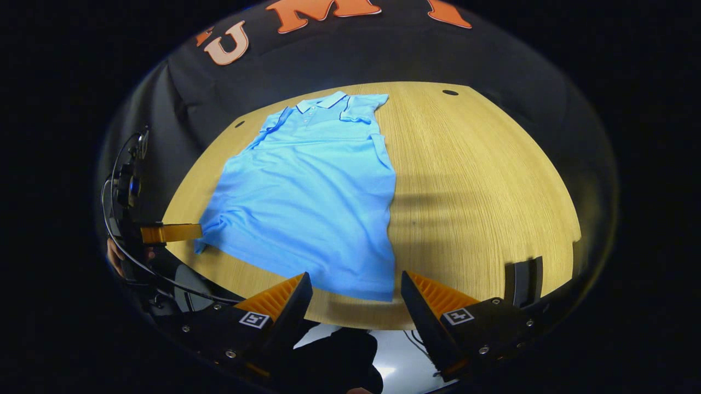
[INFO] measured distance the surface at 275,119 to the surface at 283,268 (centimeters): 44.7
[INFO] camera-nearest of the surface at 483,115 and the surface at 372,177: surface at 372,177
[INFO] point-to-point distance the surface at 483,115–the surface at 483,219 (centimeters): 33.5
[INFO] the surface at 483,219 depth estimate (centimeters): 17.1
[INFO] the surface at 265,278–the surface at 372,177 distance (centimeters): 20.6
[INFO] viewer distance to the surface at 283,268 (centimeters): 18.4
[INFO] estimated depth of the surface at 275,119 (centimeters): 41.6
